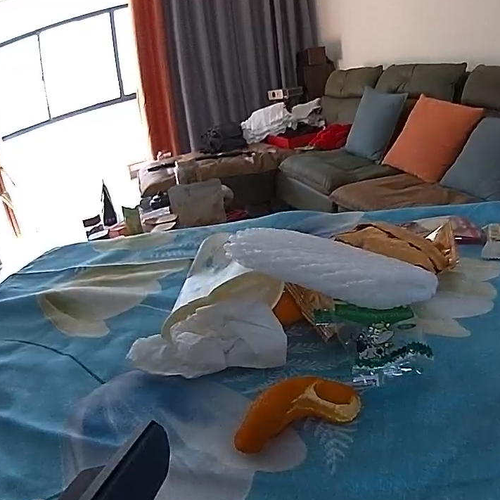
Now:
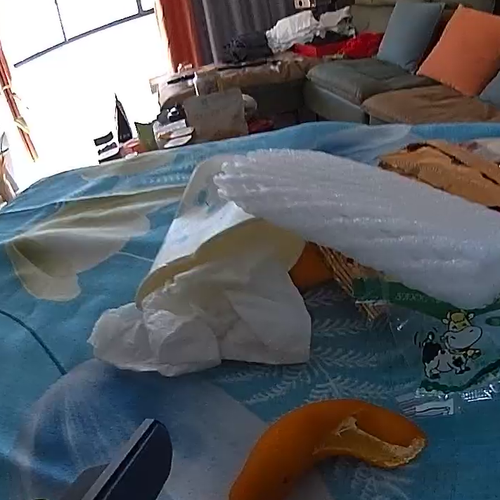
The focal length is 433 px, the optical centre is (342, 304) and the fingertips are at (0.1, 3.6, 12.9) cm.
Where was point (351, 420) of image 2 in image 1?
[312, 389]
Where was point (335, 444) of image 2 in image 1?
[303, 405]
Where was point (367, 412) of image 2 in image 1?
[322, 384]
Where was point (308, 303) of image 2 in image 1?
[286, 331]
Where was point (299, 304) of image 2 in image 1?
[279, 330]
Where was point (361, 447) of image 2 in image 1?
[320, 408]
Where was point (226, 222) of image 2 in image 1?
[230, 275]
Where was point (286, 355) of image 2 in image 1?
[270, 362]
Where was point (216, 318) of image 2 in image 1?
[223, 340]
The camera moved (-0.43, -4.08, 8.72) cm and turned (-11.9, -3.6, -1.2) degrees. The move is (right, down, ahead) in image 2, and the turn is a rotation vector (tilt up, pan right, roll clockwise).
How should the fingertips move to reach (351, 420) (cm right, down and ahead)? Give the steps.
Same point in image 1: (312, 389)
Lens distortion: small
Corrected for the turn = (312, 389) rotated by (11.9, 3.6, 1.2) degrees = (339, 298)
Shift in y = 298 - 420 = -122 px
Pixels from centre = 298 - 304 = -6 px
Depth = (focal length · move down - pixels from centre · move ahead) / shift = (433 · (-4.08) - (-6) · 8.72) / (-122) = (-1766.64 - (-52.32)) / (-122) = -1714.32 / (-122) = 14.1 cm
Right of the camera = (x - centre x) · depth / focal length = (351 - 342) · 14.1 / 433 = 0.3 cm
Down from the camera = (y - centre y) · depth / focal length = (420 - 304) · 14.1 / 433 = 3.8 cm
From the fingertips = (right, down, depth) - fingertips = (0.3, 3.8, 14.1) - (0.1, 3.6, 12.9) = (0.2, 0.2, 1.2) cm
If I closed now, would that point be between the fingertips? maybe
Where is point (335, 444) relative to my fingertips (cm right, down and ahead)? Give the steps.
Same point in image 1: (303, 405)
Lens distortion: small
Corrected for the turn = (303, 405) rotated by (11.9, 3.6, 1.2) degrees = (330, 313)
Shift in y = 313 - 444 = -131 px
Pixels from centre = 313 - 304 = 9 px
Depth = (focal length · move down - pixels from centre · move ahead) / shift = (433 · (-4.08) - 9 · 8.72) / (-131) = (-1766.64 - 78.48) / (-131) = -1845.12 / (-131) = 14.1 cm
Right of the camera = (x - centre x) · depth / focal length = (335 - 342) · 14.1 / 433 = -0.2 cm
Down from the camera = (y - centre y) · depth / focal length = (444 - 304) · 14.1 / 433 = 4.6 cm
From the fingertips = (right, down, depth) - fingertips = (-0.2, 4.6, 14.1) - (0.1, 3.6, 12.9) = (-0.3, 1.0, 1.2) cm
If I closed now, would that point be between the fingertips? maybe
